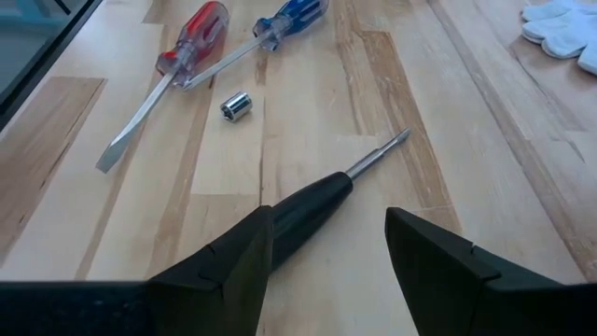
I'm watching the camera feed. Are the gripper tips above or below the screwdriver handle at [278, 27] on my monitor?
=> Below.
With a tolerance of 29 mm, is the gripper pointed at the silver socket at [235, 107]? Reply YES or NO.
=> NO.
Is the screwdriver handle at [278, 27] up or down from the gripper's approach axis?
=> Up.
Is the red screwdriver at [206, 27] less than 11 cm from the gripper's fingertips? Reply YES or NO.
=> NO.
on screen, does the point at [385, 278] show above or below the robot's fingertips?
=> Below.
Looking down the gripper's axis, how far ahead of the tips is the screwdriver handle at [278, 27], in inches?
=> 8.6 in.
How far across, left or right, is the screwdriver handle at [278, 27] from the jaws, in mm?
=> 34 mm to the left.
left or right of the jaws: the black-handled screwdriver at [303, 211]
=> Left.
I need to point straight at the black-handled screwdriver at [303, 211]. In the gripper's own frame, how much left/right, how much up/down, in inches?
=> 0.4 in to the left, then 1.0 in down.
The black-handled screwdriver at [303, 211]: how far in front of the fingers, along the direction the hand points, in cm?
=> 5.6 cm.
